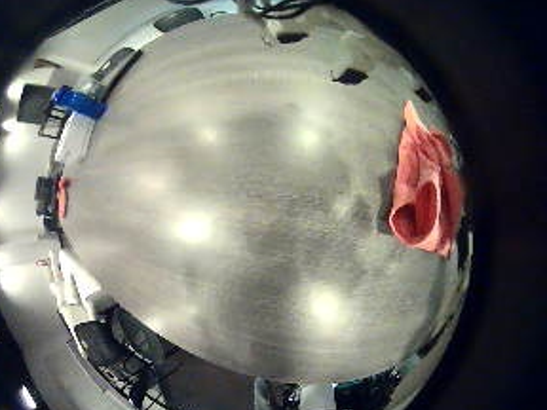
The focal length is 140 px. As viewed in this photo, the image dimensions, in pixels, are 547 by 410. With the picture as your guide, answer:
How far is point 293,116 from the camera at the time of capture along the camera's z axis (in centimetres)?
19.5

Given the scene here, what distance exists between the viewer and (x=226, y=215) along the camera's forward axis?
0.18 meters

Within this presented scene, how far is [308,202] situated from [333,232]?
0.05 m

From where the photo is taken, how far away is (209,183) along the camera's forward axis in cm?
18.2

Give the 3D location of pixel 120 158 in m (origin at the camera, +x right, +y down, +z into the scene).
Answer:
(-0.316, -0.128, 0.190)

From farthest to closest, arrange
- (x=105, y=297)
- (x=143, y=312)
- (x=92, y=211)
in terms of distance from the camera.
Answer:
(x=105, y=297), (x=92, y=211), (x=143, y=312)

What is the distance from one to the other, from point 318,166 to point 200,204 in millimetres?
163

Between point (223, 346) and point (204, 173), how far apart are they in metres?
0.28

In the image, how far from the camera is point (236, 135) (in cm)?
19.1

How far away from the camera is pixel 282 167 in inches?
7.31

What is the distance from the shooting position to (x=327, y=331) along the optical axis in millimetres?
161

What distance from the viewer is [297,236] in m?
0.18

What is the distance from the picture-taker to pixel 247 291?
0.543 feet

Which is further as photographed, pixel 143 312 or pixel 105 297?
pixel 105 297

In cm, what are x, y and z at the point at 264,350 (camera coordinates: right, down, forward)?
(0.9, 21.9, 15.3)

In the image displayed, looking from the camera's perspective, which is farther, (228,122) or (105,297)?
(105,297)

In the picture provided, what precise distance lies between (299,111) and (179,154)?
0.19m

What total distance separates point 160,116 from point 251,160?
0.22 metres

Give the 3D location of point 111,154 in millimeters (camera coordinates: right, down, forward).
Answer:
(-371, -156, 192)

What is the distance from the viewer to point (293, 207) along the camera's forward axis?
0.18 meters

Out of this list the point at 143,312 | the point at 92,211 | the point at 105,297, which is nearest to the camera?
the point at 143,312

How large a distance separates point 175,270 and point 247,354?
0.19 metres

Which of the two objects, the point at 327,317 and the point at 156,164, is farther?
the point at 156,164
